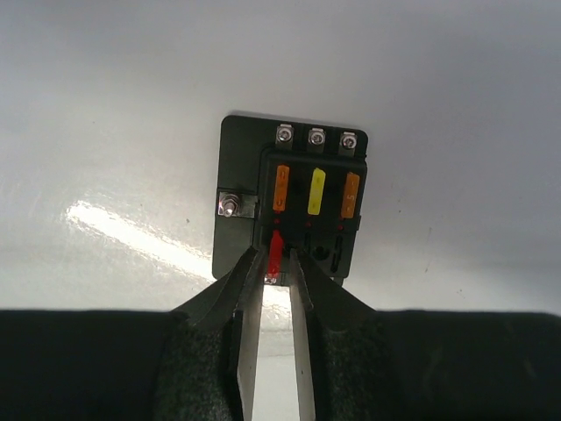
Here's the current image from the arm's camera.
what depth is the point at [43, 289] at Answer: Estimated at 19.5 cm.
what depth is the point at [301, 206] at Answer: Estimated at 15.5 cm.
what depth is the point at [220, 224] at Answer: Estimated at 17.7 cm.
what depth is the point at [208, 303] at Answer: Estimated at 8.3 cm.
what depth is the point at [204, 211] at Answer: Estimated at 18.1 cm.
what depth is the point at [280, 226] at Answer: Estimated at 15.8 cm.
